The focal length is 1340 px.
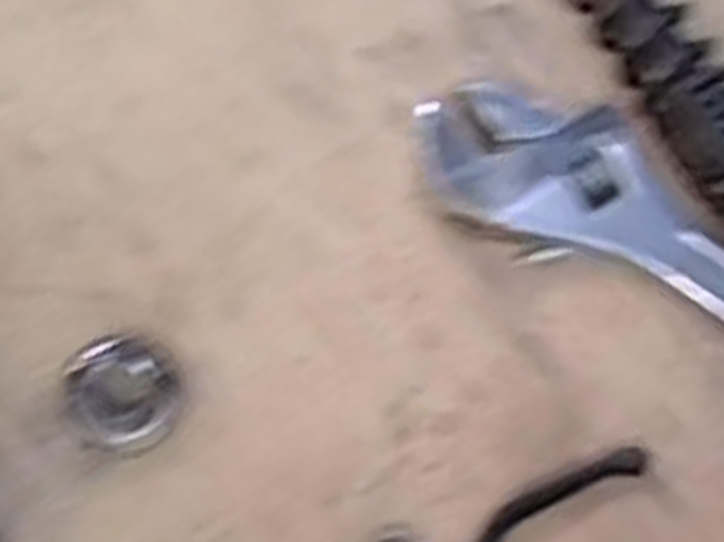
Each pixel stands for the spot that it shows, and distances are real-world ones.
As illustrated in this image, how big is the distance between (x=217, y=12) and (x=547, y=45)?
0.542 ft

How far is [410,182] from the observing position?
0.646 m

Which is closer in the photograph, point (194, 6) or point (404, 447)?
point (404, 447)

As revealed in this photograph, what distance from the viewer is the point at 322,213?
0.642 m

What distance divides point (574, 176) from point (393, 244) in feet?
0.295

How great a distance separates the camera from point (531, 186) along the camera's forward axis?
618 millimetres

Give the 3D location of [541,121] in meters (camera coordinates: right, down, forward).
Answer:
(0.084, -0.070, 0.632)

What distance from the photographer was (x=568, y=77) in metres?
0.662

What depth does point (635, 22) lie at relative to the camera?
0.648 m

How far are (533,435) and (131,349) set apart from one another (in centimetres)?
18.5

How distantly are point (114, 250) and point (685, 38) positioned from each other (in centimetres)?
28.7

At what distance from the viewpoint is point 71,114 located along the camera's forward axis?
0.652m

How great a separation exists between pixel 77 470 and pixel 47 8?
0.232m

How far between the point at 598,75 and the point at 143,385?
0.265 metres

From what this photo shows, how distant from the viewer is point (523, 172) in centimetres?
62.2

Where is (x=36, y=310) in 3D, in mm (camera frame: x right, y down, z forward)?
(-152, 19, 622)

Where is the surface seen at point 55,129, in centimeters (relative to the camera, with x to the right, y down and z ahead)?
(-14.8, -6.8, 64.9)

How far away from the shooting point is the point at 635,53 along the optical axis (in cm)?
65.0

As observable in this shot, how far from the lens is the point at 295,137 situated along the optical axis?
65.5 centimetres
